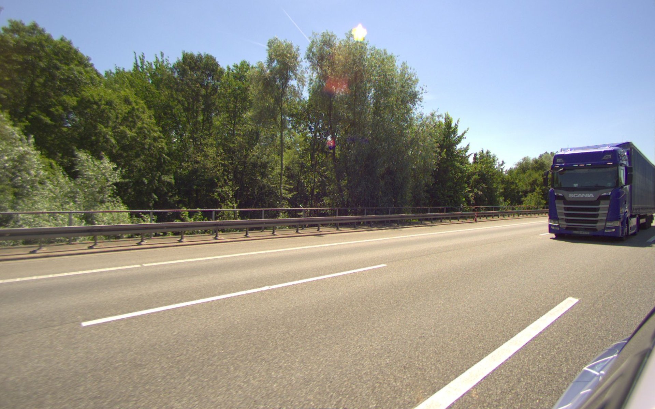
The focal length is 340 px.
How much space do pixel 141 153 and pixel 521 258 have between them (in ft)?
83.4

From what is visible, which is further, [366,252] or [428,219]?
[428,219]

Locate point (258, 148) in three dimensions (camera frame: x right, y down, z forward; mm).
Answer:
(-5020, -3857, 26065)

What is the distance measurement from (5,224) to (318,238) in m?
10.5

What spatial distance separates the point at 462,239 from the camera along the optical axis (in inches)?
524

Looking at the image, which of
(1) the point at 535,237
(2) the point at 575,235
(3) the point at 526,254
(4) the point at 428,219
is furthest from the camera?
(4) the point at 428,219

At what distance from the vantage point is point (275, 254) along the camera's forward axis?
975 centimetres

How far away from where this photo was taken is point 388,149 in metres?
23.0

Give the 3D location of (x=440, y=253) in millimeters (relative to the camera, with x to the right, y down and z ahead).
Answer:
(3352, 1450, 9705)

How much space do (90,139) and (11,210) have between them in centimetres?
1486

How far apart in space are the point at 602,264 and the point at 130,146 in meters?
26.9

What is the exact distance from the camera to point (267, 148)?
26325 mm

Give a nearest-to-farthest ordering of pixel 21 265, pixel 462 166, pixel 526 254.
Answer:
pixel 21 265
pixel 526 254
pixel 462 166

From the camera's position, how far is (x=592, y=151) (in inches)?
538

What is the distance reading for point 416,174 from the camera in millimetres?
29359

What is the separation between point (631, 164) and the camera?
13.0m

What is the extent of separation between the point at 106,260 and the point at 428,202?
87.0 feet

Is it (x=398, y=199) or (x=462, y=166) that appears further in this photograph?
(x=462, y=166)

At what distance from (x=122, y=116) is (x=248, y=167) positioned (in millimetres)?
13783

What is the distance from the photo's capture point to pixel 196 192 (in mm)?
35726

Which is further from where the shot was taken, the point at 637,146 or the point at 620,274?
the point at 637,146

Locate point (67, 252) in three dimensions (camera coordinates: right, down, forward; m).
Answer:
(-7.19, 1.40, 9.53)

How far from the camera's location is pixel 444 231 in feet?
56.7
